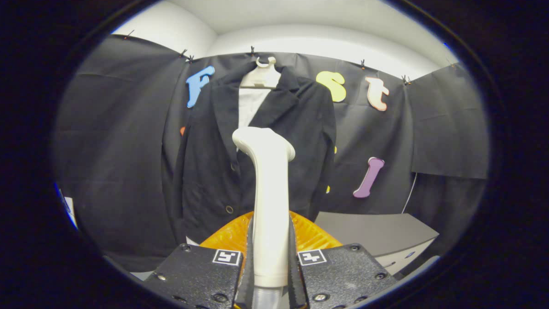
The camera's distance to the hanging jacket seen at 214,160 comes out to 358 mm.
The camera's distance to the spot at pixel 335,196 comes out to 810 mm.
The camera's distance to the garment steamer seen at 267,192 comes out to 123 mm.
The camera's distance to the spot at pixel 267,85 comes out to 372 mm.
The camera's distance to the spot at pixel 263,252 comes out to 80 mm.
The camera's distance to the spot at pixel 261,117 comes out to 340 mm.
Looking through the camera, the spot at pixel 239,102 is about 360 mm away.
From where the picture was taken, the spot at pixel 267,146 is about 155 mm away.
